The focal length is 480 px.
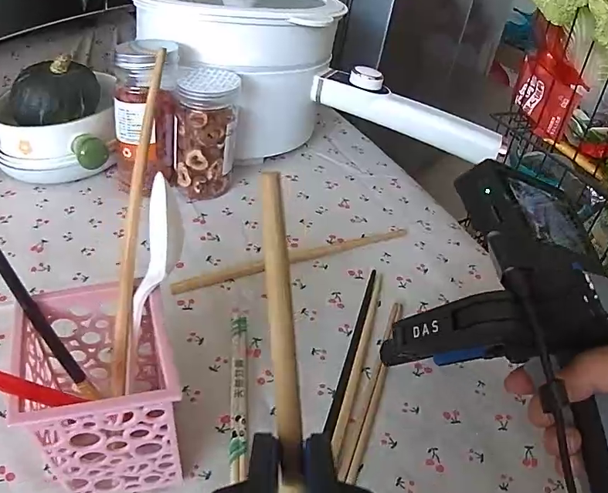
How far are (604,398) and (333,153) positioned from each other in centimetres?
44.4

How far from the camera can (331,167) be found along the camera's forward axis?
547 mm

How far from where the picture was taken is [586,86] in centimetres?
44.8

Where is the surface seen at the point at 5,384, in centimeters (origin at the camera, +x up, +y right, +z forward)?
(-5.1, -12.0, 15.7)

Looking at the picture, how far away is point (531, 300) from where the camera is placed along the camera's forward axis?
19.9cm

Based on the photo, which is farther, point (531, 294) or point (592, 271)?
point (592, 271)

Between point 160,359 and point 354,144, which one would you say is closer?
point 160,359

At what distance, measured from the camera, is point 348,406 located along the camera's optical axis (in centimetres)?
30.3

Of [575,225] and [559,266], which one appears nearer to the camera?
[559,266]

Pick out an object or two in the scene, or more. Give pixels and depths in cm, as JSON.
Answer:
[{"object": "pink basket", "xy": [119, 453], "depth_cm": 20.0}, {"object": "white spoon", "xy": [164, 238], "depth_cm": 20.2}, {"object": "long wooden chopstick", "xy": [277, 307], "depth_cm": 14.6}, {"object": "fruit bowl", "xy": [41, 146], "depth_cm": 39.7}, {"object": "white pot", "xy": [232, 53], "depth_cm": 41.9}]

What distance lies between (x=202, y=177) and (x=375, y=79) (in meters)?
0.202

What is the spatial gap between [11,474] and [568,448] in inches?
12.20

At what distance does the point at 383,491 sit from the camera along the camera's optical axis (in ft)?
0.843

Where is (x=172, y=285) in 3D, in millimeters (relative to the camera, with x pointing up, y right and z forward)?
(-29, -103, 363)

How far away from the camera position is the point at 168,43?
1.295 feet

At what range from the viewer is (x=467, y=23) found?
0.940 meters

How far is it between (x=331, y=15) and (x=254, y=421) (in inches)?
15.00

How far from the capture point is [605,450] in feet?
0.561
